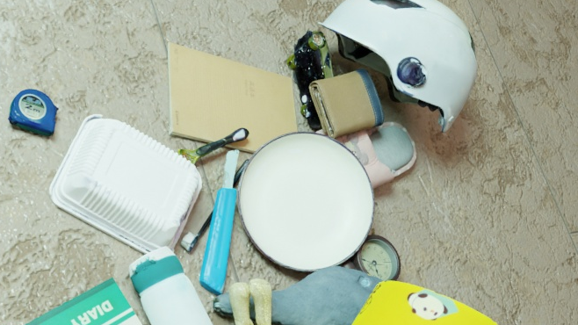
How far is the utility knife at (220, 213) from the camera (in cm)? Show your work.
Edge pixels: (234, 149), (210, 292)
Physical span across the line of sight ~ 18.9 cm
Span in the image = sqrt((234 - 210)**2 + (292 - 149)**2) = 145 px
Focal length ~ 810 px
Distance from the camera = focal length * physical span / span in the image = 810 * 18.9 / 145 = 105.6 cm
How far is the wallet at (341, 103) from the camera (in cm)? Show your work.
Edge pixels: (316, 112), (378, 95)
Physical span across the line of sight ~ 9.3 cm
Span in the image = sqrt((378 - 316)**2 + (112 - 95)**2) = 64 px
Distance from the camera = focal length * physical span / span in the image = 810 * 9.3 / 64 = 117.7 cm
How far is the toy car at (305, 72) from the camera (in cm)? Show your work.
Edge pixels: (298, 39), (321, 129)
Physical span across the line of sight ~ 14.0 cm
Span in the image = sqrt((321 - 298)**2 + (129 - 39)**2) = 93 px
Distance from the camera = focal length * physical span / span in the image = 810 * 14.0 / 93 = 121.9 cm
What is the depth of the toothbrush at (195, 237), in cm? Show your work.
Edge pixels: (239, 165), (190, 253)
Physical span across the line of sight ~ 13.4 cm
Span in the image = sqrt((239 - 190)**2 + (253 - 165)**2) = 101 px
Distance from the camera = focal length * physical span / span in the image = 810 * 13.4 / 101 = 107.5 cm
